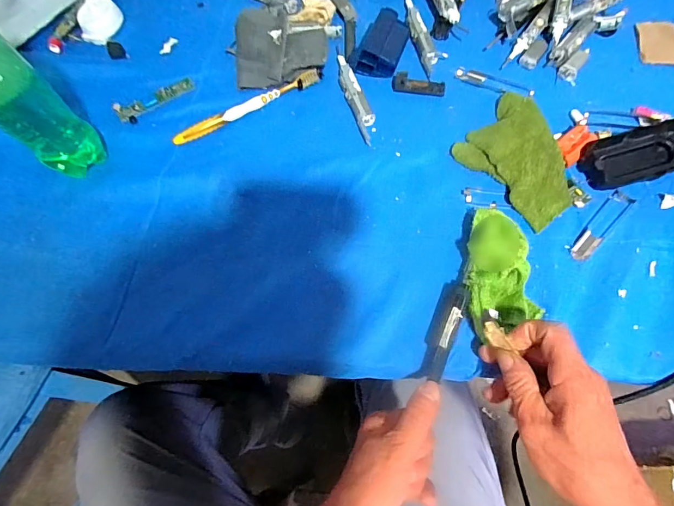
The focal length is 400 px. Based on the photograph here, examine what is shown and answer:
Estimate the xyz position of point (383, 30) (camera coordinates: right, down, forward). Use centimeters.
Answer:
(5.5, -25.9, 47.2)

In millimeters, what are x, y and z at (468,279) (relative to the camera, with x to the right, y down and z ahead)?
(120, 24, 356)

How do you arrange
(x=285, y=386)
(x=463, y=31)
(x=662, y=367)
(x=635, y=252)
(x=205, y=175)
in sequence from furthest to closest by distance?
(x=285, y=386)
(x=463, y=31)
(x=205, y=175)
(x=635, y=252)
(x=662, y=367)

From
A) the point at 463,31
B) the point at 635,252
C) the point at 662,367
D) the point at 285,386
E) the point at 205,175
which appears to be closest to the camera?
the point at 662,367

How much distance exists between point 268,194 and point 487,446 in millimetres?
371

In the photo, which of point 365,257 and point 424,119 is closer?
point 365,257

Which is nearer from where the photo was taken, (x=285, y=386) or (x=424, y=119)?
(x=424, y=119)

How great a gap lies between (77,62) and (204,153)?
0.229m

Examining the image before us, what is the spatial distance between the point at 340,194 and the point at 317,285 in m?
0.101

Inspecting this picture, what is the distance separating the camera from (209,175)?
0.448m

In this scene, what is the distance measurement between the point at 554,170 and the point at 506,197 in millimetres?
52

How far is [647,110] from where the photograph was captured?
0.418 metres

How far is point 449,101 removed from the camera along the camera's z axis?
46.0cm

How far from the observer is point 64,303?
0.416m

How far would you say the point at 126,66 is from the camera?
1.716 feet

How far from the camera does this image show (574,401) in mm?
254

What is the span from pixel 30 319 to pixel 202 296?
0.169m

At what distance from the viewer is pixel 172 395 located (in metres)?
0.560

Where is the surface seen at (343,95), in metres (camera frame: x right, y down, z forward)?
(0.009, -0.183, 0.471)

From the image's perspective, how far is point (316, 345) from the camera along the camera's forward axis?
1.202ft

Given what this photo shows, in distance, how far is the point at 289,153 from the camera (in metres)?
0.451

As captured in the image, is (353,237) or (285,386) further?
(285,386)

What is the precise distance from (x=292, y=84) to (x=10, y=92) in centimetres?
26.2
